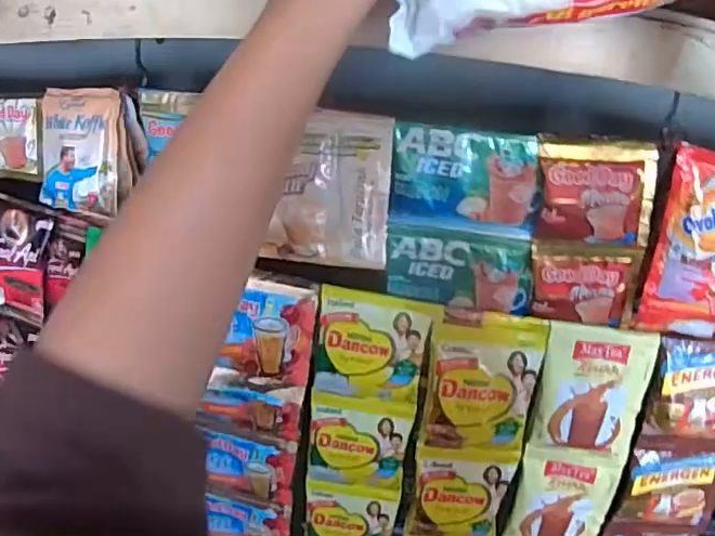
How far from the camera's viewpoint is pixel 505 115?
630mm

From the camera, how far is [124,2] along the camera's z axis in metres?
0.326

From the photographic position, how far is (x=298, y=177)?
48.8cm

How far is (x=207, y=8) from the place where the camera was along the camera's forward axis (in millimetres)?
324

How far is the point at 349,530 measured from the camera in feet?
2.065

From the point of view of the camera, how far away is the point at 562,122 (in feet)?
2.035

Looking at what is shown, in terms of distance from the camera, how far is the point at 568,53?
12.24 inches

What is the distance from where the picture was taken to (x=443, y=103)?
0.626m
